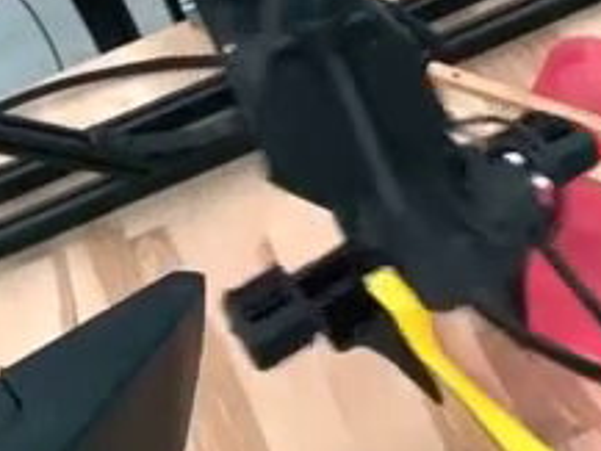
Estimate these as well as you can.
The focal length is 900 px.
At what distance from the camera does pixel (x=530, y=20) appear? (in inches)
25.7 inches.
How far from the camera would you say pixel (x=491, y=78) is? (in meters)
0.639 meters.
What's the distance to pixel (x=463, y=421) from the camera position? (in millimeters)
489 millimeters.
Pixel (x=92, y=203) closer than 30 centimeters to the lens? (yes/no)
No.
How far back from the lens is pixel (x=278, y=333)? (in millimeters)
380 millimeters.
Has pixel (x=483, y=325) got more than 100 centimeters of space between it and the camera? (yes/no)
No.
